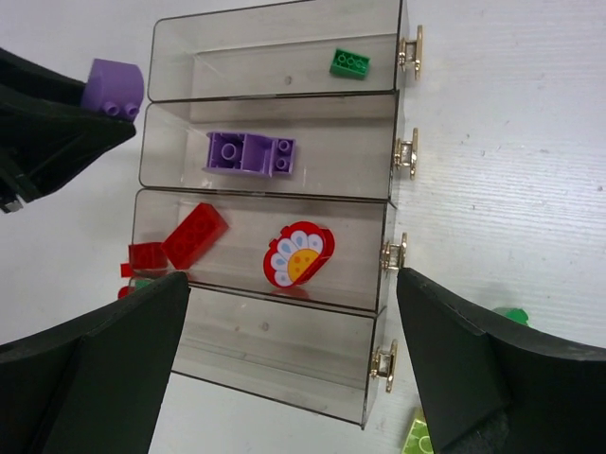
(1) How wide is the small dark green lego near (350, 65) from the gripper's point of view? Measure in cm.
Solution: around 2.1 centimetres
(2) Please report the distance between the lens and the purple brick near (115, 89). Measure in cm.
Solution: around 24.2 centimetres
(3) Depth estimate for the small dark green lego near (350, 65), please. Measure in cm.
Solution: around 33.1 centimetres
(4) How far does the small dark green lego near (350, 65) extend at its longest? Measure in cm.
Solution: around 3.3 centimetres
